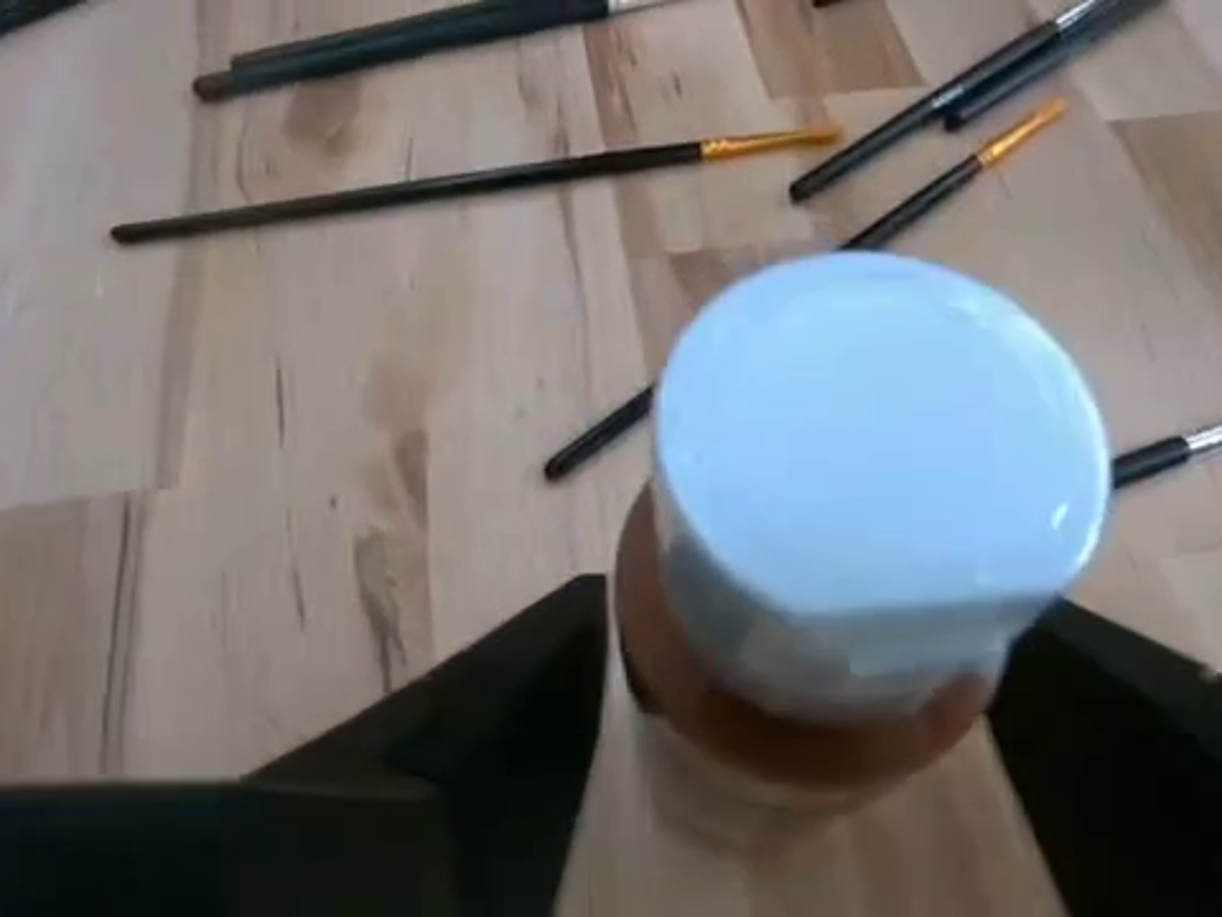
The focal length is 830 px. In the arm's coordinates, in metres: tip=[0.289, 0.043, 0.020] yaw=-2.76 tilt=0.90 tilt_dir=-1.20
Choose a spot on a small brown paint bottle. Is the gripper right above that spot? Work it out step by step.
Small brown paint bottle: pixel (851, 574)
Spot straight below the gripper: (782, 674)
Offset right in the image ≈ -0.004 m
Offset up in the image ≈ -0.022 m, ignoring height (the point only appears above the landing spot because of the viewpoint)
Image right, in the arm's axes = (cos(yaw), sin(yaw)) = (cos(-2.76), sin(-2.76)) = (-0.928, -0.372)
Image up, in the arm's axes = (-sin(yaw), cos(yaw)) = (0.372, -0.928)
Move = offset right × image right + offset up × image up = -0.004 × (-0.928, -0.372) + (-0.022) × (0.372, -0.928) = (-0.004, 0.022) m
New position = tip + move = (0.289, 0.043) + (-0.004, 0.022) = (0.285, 0.065) m
Length of the move = √((-0.004)² + 0.022²) = 0.022 m
Lined up (within 0.02 m)? 0.022 ≥ 0.02, so no
